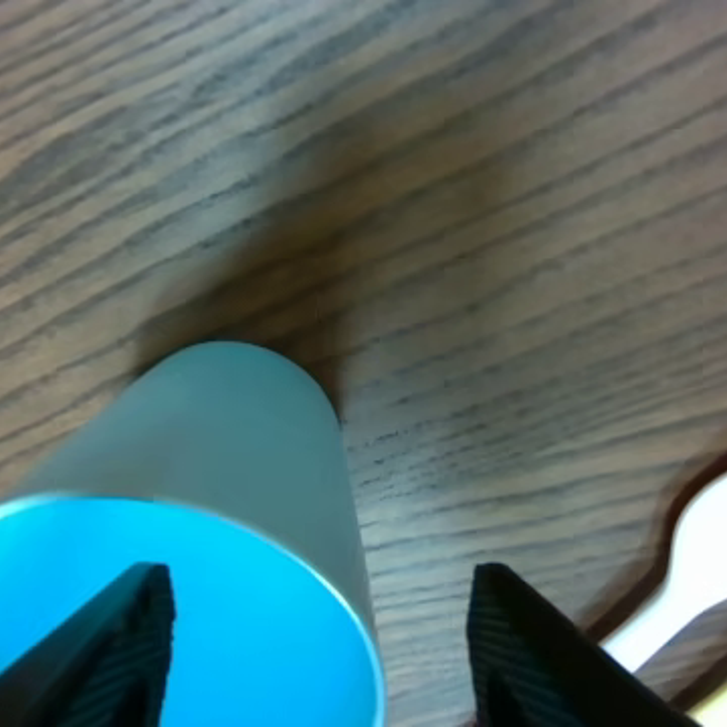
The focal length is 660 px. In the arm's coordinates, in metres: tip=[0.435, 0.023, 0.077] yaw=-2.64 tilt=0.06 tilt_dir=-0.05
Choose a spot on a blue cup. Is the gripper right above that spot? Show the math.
Blue cup: at (196, 483)
Spot straight below the gripper: (317, 482)
Gap right in the image ~ -0.016 m
Gap up in the image ~ 0.016 m
Image right, in the arm's axes = (cos(yaw), sin(yaw)) = (cos(-2.64), sin(-2.64)) = (-0.877, -0.481)
Image up, in the arm's axes = (-sin(yaw), cos(yaw)) = (0.481, -0.877)
Move = gap right * image right + gap up * image up = -0.016 * (-0.877, -0.481) + 0.016 * (0.481, -0.877) = (0.022, -0.006) m
Goal = tip + move = (0.435, 0.023) + (0.022, -0.006) = (0.457, 0.017) m
Length of the move = sqrt(0.022**2 + (-0.006)**2) = 0.023 m
Lined up (within 0.02 m)? 0.023 >= 0.02, so no
